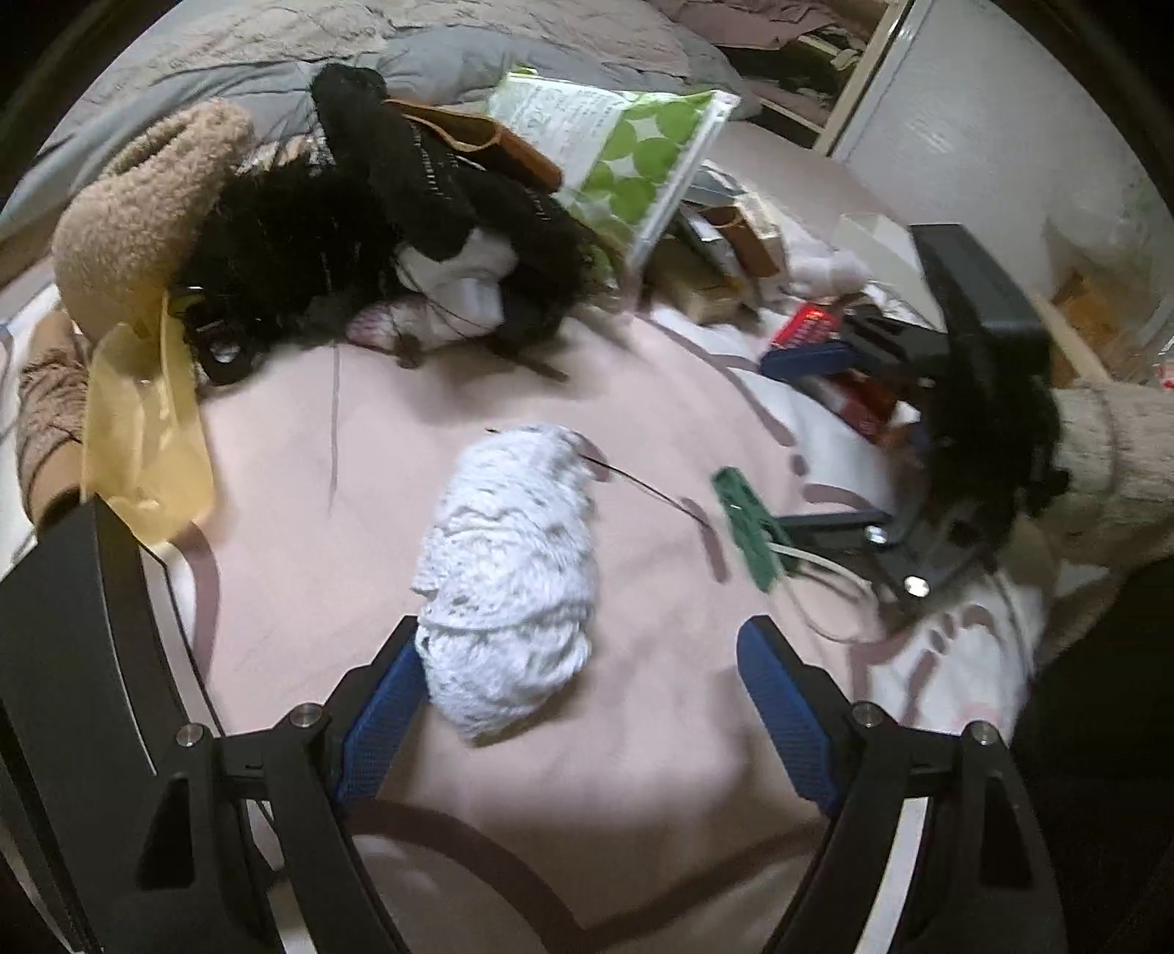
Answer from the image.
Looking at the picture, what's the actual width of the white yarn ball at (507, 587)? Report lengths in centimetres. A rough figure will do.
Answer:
5
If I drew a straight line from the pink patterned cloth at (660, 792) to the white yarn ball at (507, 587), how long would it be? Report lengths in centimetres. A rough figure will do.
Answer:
7
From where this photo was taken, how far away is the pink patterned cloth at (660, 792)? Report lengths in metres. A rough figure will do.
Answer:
0.11
